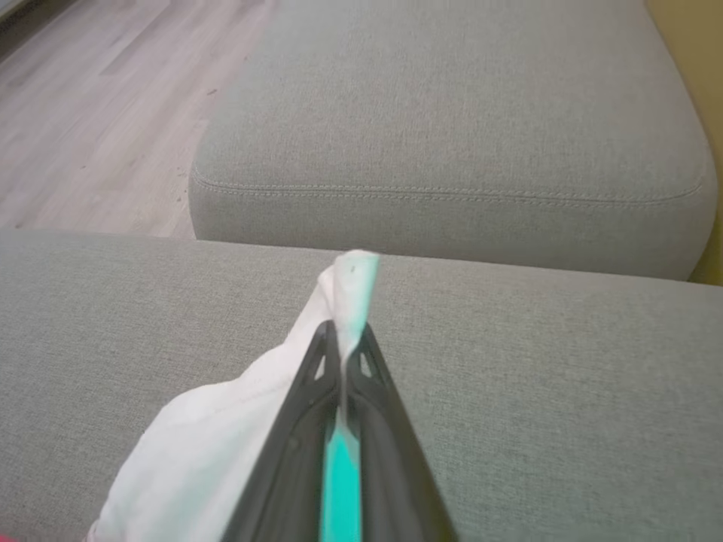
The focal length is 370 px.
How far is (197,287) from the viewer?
0.28m

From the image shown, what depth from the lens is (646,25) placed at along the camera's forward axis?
0.45 m

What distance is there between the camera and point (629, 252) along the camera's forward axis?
337 mm

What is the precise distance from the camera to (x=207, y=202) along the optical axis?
1.379ft

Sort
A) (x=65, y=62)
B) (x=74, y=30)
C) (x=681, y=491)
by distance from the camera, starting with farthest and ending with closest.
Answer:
(x=74, y=30)
(x=65, y=62)
(x=681, y=491)

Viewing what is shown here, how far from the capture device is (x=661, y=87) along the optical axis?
383 mm

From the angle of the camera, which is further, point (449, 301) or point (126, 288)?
point (126, 288)

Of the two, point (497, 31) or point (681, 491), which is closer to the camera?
point (681, 491)

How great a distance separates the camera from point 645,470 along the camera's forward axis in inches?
6.72

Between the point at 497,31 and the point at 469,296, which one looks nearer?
the point at 469,296

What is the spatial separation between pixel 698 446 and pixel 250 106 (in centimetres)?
50.3

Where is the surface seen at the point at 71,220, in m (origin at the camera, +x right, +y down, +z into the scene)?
(-0.796, -0.142, 0.971)

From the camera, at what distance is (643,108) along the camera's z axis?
36.6cm

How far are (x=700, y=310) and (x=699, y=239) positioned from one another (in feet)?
0.47

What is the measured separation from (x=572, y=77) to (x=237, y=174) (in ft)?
1.18

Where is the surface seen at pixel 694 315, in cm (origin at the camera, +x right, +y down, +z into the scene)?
(19.8, 2.7, 22.6)

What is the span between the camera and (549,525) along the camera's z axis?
0.16 metres

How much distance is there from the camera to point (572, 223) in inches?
13.25

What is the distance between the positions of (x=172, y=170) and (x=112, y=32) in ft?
4.46

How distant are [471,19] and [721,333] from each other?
440mm

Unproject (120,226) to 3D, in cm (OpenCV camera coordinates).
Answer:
(-61.7, -11.6, 91.9)

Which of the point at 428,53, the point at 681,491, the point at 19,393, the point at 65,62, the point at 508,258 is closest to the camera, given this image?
the point at 681,491

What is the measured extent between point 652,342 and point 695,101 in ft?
1.03
